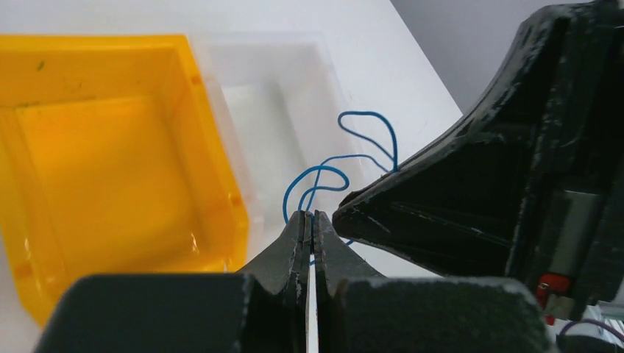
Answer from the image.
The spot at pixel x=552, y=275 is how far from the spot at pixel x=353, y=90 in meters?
0.340 m
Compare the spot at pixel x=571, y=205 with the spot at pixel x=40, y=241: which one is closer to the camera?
the spot at pixel x=571, y=205
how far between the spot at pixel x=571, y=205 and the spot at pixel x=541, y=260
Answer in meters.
0.021 m
